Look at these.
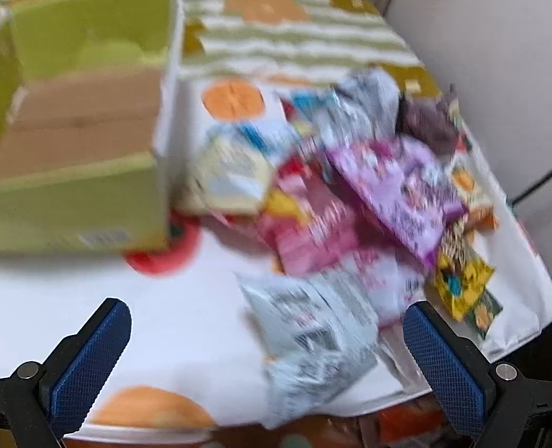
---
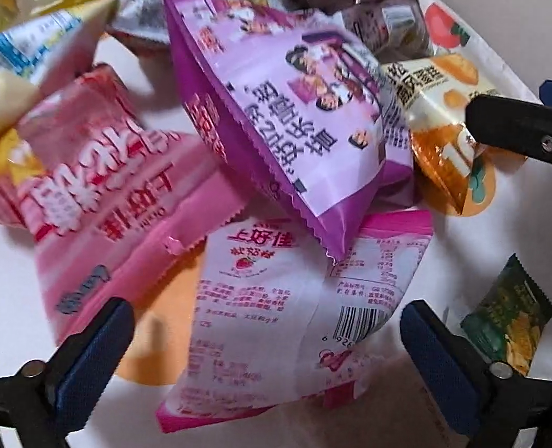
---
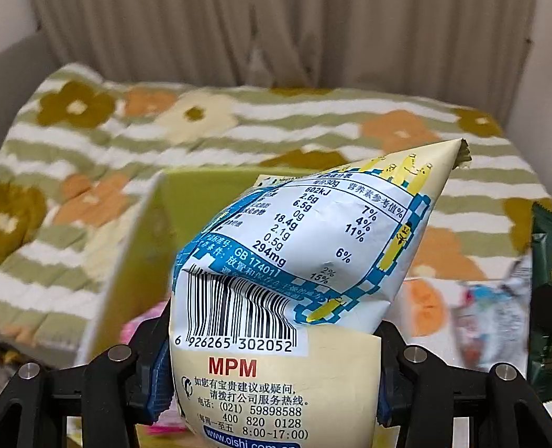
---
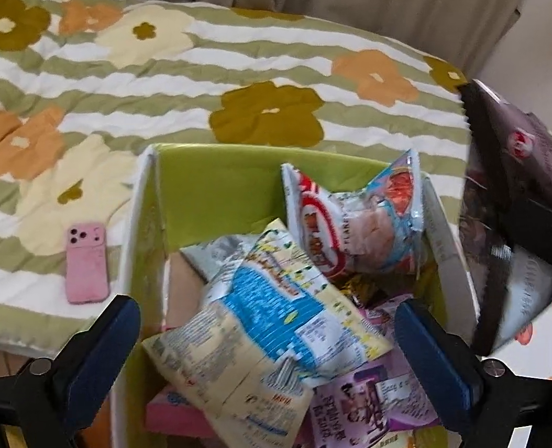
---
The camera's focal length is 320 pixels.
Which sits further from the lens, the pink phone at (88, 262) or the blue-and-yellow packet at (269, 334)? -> The pink phone lies farther out.
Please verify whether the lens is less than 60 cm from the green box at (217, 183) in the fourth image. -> Yes
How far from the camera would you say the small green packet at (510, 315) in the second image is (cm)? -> 12.9 cm from the camera.
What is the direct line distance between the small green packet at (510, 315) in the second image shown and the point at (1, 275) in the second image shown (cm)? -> It's about 26.9 cm.
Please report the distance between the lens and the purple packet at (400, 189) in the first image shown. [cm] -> I'd estimate 25.0 cm.
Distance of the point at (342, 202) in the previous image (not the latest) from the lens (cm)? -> Depth: 7.9 cm.
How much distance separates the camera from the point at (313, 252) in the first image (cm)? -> Approximately 23.7 cm.
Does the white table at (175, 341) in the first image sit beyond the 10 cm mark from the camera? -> Yes
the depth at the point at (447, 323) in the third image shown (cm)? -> Roughly 36.0 cm from the viewpoint.
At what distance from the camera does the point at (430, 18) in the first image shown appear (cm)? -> The point at (430, 18) in the first image shown sits about 97.7 cm away.
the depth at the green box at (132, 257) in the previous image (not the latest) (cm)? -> That's 29.7 cm.
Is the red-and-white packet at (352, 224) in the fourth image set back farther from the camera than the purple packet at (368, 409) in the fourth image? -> Yes
